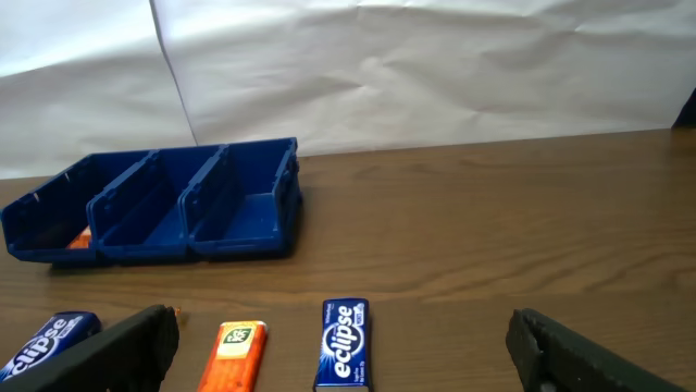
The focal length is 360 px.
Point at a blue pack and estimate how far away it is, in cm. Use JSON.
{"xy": [344, 357], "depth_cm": 25.4}
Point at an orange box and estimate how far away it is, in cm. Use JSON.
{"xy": [233, 365], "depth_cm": 26.5}
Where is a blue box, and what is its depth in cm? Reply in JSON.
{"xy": [213, 219], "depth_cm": 41.7}
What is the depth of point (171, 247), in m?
0.375
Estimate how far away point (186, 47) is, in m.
0.534
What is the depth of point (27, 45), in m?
0.551
